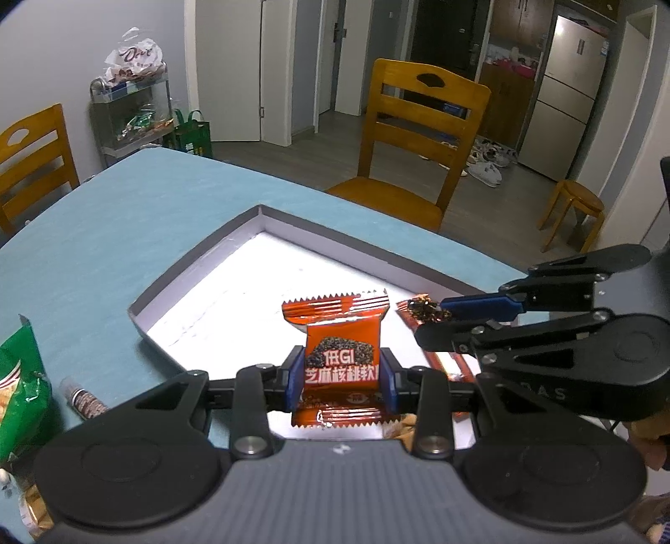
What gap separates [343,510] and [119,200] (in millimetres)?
524

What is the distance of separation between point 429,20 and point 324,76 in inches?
64.28

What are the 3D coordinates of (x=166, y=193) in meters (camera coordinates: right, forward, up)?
(-0.265, 0.409, 0.129)

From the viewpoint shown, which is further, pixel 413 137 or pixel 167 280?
pixel 413 137

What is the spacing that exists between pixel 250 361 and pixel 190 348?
0.055 meters

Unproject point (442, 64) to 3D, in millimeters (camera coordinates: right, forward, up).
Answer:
(1252, 2929, 2577)

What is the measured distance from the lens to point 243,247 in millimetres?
328

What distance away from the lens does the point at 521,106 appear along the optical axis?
247.3cm

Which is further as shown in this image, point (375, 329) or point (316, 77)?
point (316, 77)

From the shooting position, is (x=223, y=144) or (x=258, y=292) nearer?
(x=258, y=292)

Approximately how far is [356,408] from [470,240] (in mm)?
1670

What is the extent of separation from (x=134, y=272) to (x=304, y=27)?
93.32 inches

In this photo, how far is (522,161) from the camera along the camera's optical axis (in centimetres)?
266.1

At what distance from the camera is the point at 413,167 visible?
7.274 feet

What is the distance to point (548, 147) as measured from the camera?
238.1cm

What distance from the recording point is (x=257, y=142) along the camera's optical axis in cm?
238.5

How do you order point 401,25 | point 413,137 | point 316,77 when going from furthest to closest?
point 401,25, point 316,77, point 413,137

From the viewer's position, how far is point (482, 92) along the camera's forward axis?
29.74 inches

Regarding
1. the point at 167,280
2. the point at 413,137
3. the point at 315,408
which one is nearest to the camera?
the point at 315,408

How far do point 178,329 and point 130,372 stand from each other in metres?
0.061

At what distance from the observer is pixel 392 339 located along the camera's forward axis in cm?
26.3

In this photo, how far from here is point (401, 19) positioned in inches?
105.12

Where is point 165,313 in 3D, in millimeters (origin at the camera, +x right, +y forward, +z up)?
(-163, 256, -34)
